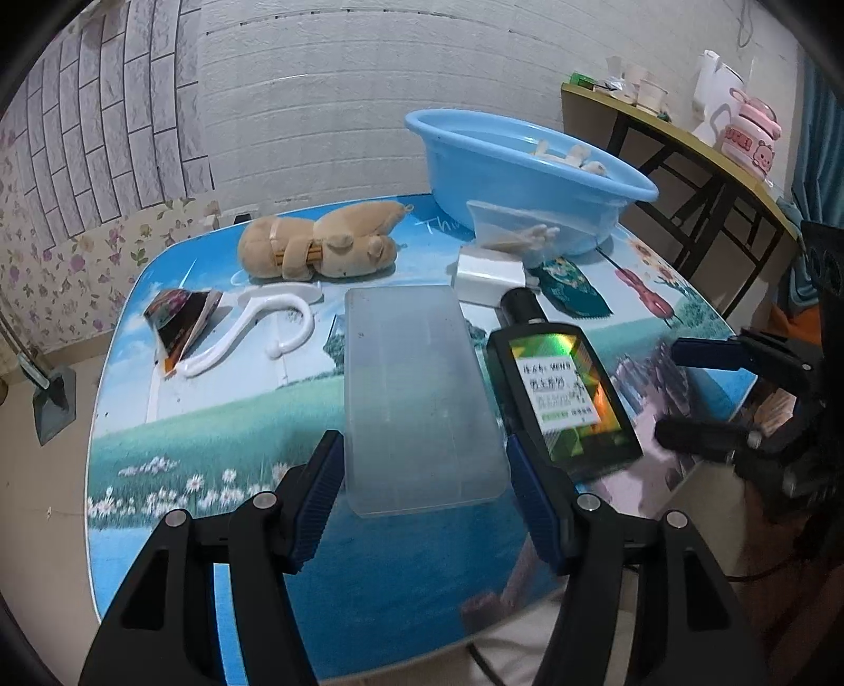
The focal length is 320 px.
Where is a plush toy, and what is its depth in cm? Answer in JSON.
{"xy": [322, 248], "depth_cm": 18.9}
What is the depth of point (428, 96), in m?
0.576
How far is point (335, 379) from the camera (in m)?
0.164
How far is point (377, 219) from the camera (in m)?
0.197
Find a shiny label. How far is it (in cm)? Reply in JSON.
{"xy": [565, 391], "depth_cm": 14.4}
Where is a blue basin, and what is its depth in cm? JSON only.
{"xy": [528, 174], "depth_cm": 18.7}
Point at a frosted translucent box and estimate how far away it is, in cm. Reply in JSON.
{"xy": [417, 391], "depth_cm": 12.5}
